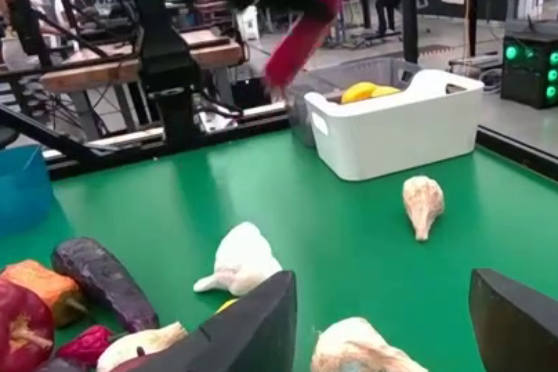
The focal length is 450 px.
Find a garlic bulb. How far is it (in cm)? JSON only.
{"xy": [354, 356], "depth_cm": 24.9}
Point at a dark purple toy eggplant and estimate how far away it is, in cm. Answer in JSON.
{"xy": [83, 260], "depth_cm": 35.7}
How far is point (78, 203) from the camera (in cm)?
57.1
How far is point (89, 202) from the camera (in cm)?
57.1
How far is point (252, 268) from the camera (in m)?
0.340
